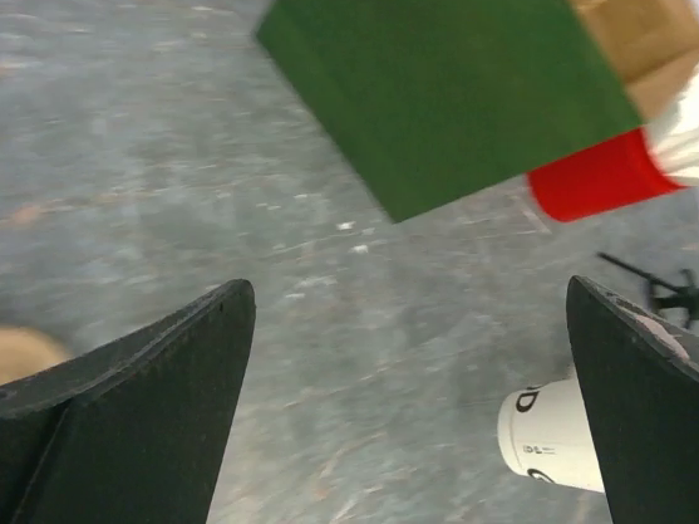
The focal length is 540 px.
Q1. The distance from the gripper fingertips to the white paper cup is what? Report lengths in m. Just the number.
A1. 0.260

